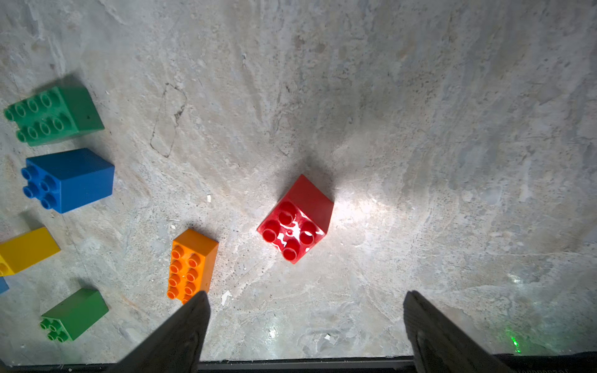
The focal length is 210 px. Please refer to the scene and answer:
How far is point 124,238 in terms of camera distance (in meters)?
0.220

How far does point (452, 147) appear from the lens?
0.416ft

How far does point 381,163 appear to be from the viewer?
0.139m

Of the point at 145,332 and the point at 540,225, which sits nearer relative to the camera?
the point at 540,225

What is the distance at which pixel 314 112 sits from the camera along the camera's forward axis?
13.8 centimetres

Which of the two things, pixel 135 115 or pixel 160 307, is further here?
pixel 160 307

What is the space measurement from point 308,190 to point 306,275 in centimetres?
8.0

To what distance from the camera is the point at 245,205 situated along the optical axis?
0.173m

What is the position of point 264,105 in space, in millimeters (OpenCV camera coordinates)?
(-27, -50, 143)

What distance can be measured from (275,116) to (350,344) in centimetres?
20.1

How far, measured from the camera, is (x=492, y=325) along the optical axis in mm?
158

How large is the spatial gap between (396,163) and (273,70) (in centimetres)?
9.8

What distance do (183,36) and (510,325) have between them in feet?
0.991

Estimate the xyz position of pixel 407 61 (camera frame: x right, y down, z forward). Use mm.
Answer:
(58, -64, 118)

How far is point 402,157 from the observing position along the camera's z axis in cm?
13.5

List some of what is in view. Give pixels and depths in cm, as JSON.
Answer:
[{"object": "red square brick", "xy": [296, 223], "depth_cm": 12.7}, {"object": "orange oblong brick", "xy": [190, 264], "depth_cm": 18.2}]

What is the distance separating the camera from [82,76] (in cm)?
16.8

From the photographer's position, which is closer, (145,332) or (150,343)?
(150,343)
